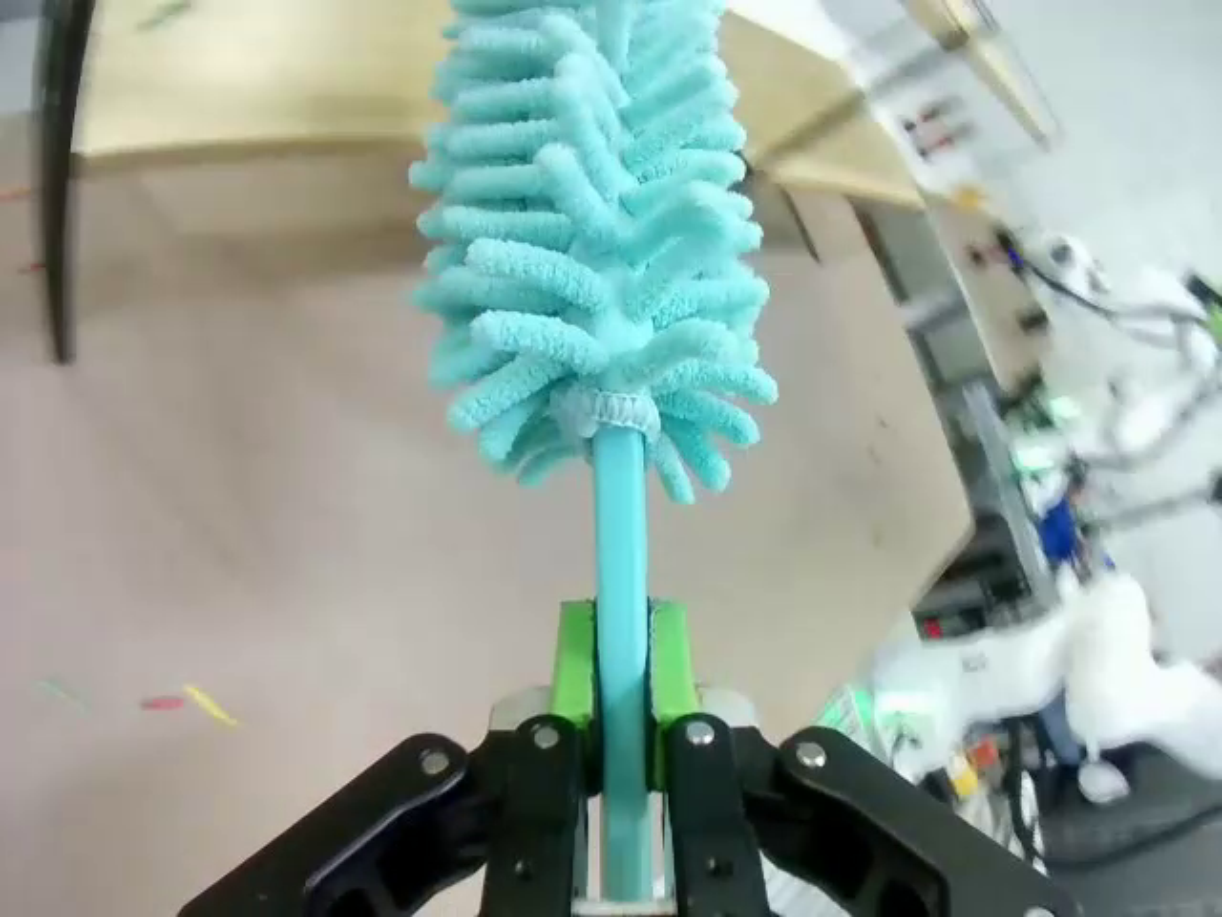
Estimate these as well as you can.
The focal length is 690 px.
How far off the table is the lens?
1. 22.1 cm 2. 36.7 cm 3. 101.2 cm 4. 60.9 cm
2.
